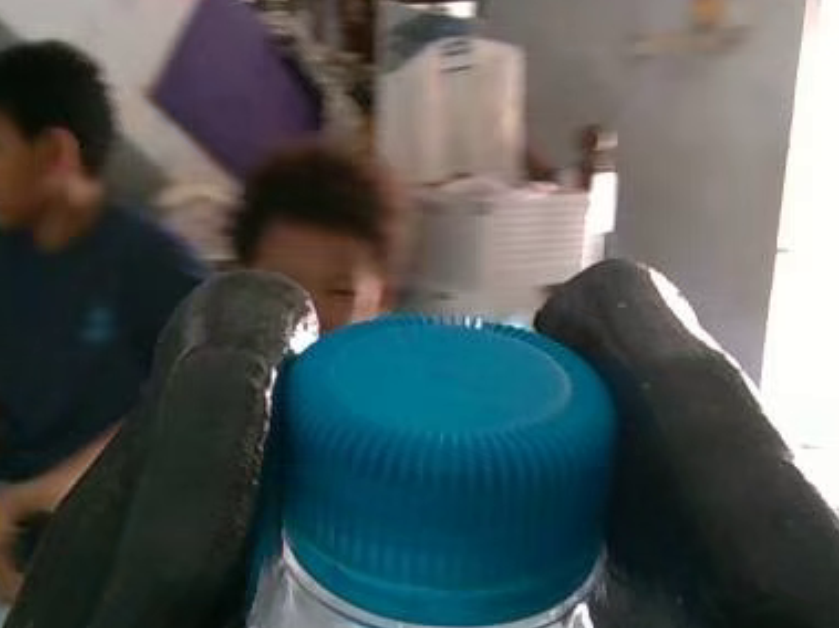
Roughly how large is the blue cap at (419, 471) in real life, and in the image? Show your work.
Physical size ≈ 2.6 cm
Edge pixels: (288, 458), (607, 490)
Size in the image = sqrt((607 - 288)^2 + (490 - 458)^2) = 321 px
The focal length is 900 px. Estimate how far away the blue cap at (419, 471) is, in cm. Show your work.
Distance from the camera = focal length * physical size / size in the image = 900 * 2.6 / 321 = 7.3 cm
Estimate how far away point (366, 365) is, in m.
0.078
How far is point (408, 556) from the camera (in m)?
0.068
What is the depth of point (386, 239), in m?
0.897
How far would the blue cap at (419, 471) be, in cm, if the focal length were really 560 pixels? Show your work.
Distance from the camera = focal length * physical size / size in the image = 560 * 2.6 / 321 = 4.5 cm
